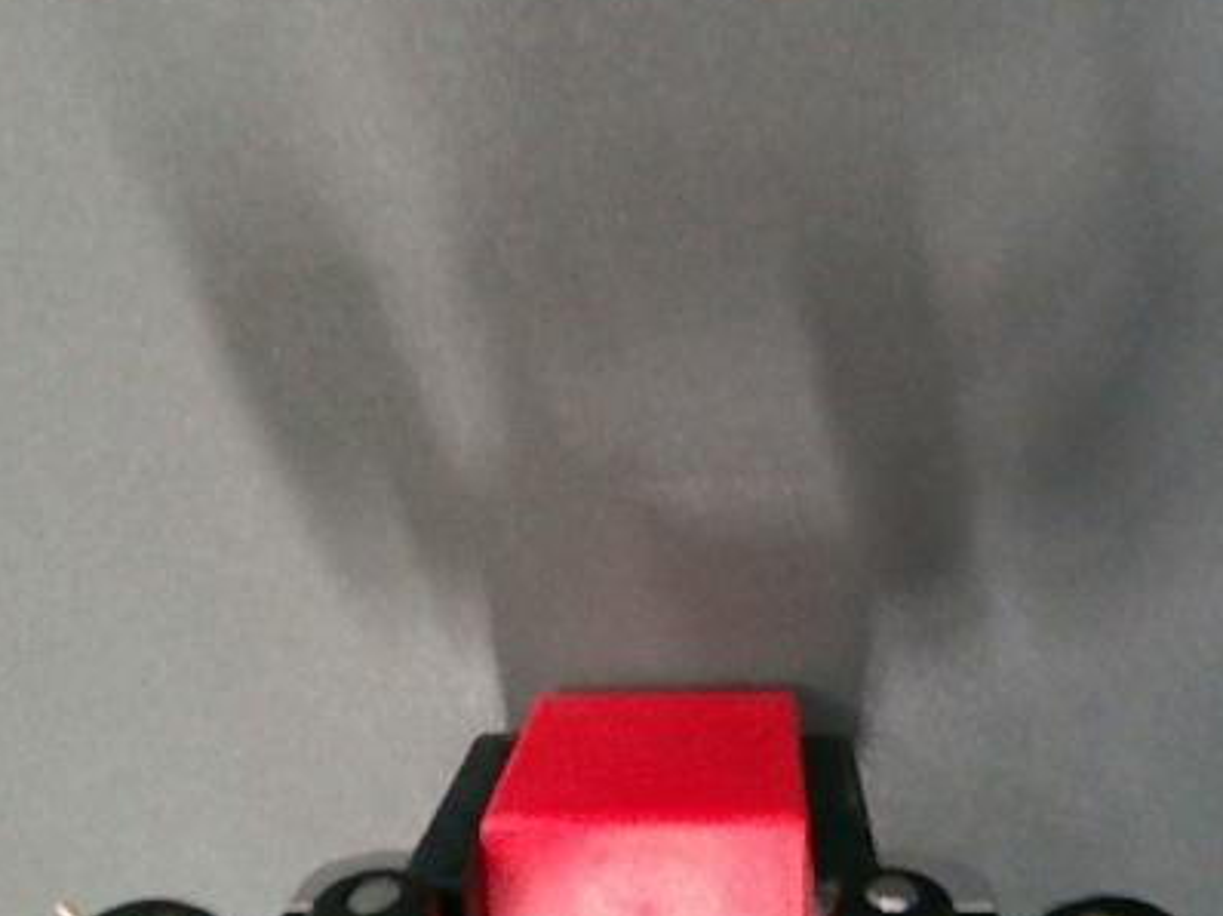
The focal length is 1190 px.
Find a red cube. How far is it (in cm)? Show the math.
Location: (649, 886)
Endpoints: (487, 903), (809, 903)
Apparent span = 809 - 487 = 322 px
Physical span: about 3.3 cm
Distance = focal length * physical span / apparent span = 1190 * 3.3 / 322 = 12.2 cm
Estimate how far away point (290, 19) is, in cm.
13.2
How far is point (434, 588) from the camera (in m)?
0.154
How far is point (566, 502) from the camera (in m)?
0.150
